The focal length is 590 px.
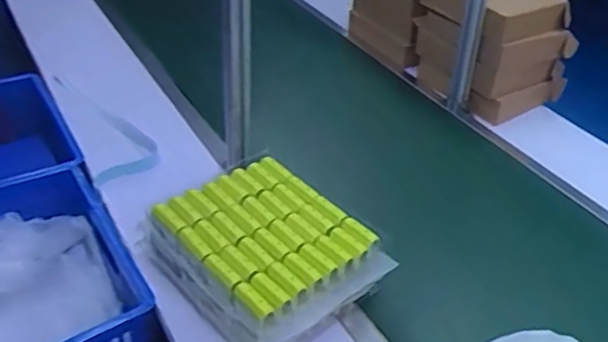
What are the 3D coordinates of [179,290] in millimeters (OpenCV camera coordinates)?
(-205, 199, 1079)

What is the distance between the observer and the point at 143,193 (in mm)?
1416

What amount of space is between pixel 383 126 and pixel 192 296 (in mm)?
822

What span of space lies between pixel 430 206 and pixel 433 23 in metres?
0.567

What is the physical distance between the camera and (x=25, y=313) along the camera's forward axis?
130.5cm

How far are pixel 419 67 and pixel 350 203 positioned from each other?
1.696 ft

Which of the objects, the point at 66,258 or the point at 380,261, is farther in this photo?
the point at 66,258

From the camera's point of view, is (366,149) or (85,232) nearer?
(85,232)

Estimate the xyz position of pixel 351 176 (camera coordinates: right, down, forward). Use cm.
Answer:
(14.0, 1.3, 169.9)

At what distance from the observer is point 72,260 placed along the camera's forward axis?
4.467 ft

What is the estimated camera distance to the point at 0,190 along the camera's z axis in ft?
4.429

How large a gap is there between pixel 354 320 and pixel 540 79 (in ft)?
3.130

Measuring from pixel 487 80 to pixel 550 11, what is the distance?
251 mm

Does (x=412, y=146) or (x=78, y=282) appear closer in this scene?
(x=78, y=282)

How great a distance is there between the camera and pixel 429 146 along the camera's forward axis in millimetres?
1644

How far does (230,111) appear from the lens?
138.5 centimetres

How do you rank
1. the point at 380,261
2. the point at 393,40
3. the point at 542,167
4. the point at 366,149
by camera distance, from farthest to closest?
1. the point at 393,40
2. the point at 366,149
3. the point at 542,167
4. the point at 380,261

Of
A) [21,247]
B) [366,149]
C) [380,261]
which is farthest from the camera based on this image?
[366,149]

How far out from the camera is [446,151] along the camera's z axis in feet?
5.339

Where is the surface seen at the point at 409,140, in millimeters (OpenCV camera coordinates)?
(302, -88, 1661)

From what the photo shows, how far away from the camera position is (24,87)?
1719 mm

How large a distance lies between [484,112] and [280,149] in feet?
1.938

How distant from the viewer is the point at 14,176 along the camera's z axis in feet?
4.462
